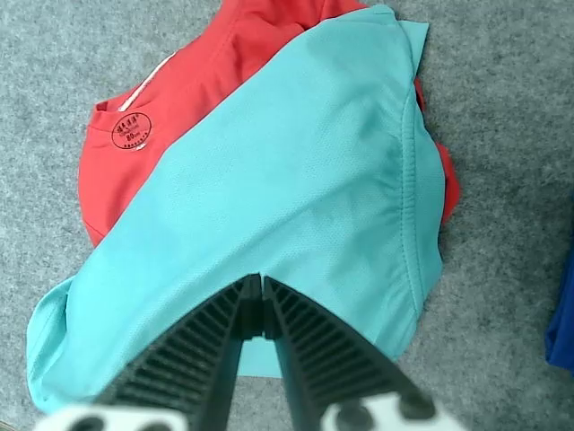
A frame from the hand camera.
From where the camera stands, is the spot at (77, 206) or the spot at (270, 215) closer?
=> spot at (270, 215)
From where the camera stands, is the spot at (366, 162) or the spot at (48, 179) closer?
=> spot at (366, 162)
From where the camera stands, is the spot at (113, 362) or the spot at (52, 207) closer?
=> spot at (113, 362)
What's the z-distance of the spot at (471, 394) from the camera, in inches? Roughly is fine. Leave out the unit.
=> 10
